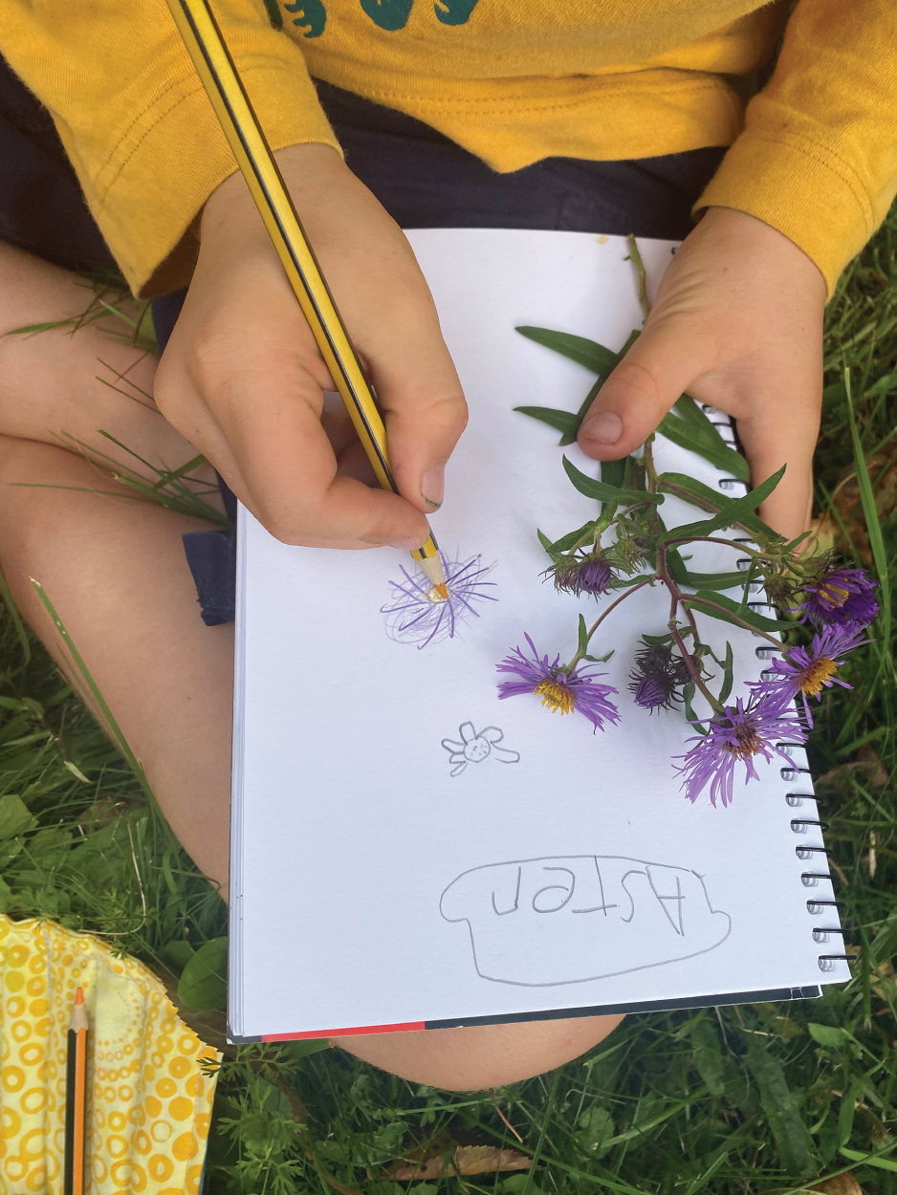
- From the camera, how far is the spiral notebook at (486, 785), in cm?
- It's 28.7 cm away.
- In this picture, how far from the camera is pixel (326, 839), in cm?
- I'd say 28.2 cm.
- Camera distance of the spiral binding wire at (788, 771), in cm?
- Depth: 29.6 cm.
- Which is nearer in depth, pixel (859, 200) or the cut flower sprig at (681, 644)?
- The cut flower sprig at (681, 644) is in front.
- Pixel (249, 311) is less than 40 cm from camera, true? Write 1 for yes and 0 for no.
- 1
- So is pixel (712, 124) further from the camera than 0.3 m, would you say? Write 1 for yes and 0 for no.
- 1
